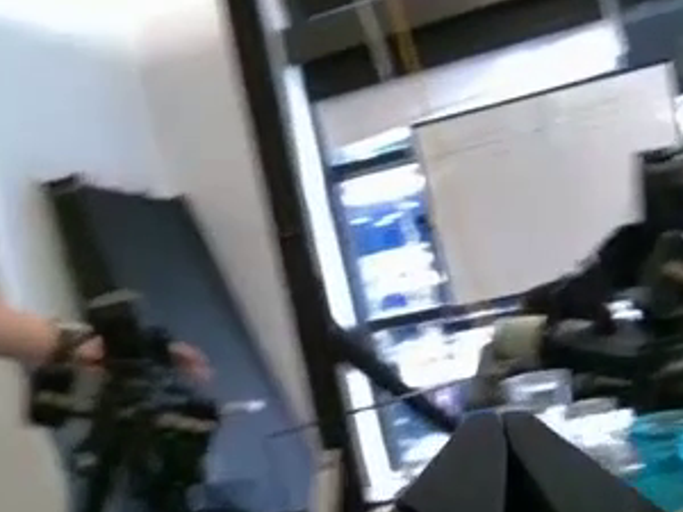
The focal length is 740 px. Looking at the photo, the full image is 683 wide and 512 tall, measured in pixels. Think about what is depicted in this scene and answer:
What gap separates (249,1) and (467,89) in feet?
8.849

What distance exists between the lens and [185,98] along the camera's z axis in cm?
310.2

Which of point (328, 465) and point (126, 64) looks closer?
point (328, 465)

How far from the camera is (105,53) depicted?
9.952ft

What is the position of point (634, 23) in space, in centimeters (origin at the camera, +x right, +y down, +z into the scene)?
(122.6, -97.2, 304.3)

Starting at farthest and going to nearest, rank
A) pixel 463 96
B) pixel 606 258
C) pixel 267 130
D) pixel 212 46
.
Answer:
1. pixel 463 96
2. pixel 212 46
3. pixel 267 130
4. pixel 606 258

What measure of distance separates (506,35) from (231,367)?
72.58 inches

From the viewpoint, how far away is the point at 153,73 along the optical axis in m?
3.136

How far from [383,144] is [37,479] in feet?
6.621

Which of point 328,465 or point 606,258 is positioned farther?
point 328,465

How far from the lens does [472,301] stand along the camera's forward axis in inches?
131.23

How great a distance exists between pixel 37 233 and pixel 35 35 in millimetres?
710

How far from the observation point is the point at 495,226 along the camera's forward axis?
3.266m

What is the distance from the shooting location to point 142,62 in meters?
3.147

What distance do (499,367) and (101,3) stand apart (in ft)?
8.222

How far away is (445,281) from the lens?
133.63 inches

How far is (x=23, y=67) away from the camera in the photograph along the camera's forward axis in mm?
2611

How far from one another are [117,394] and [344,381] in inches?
9.78

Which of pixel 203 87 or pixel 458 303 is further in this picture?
pixel 458 303

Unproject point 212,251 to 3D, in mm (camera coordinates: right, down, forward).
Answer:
(-506, -12, 3077)

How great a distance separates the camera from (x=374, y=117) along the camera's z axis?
11.547 feet

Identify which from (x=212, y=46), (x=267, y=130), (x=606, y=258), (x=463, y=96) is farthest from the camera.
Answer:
(x=463, y=96)

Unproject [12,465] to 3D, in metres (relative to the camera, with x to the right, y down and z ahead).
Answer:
(-1.022, 0.661, 2.404)
